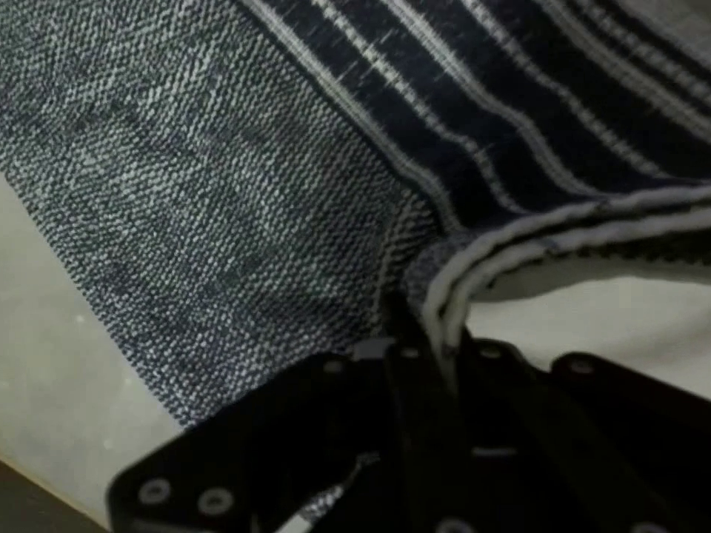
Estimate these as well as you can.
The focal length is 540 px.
- the spot at [117, 247]-the spot at [67, 390] closer to camera: spot at [117, 247]
- real distance the spot at [67, 390] to the spot at [10, 480] (centimeters): 9
- depth to the spot at [10, 480] (centimeters): 33
- the spot at [81, 104] camera distance (centimeters): 20
- depth of the spot at [195, 363] (centimeters): 20
- the spot at [175, 161] depth (centimeters): 20
- depth to the spot at [276, 218] (centimeters): 19
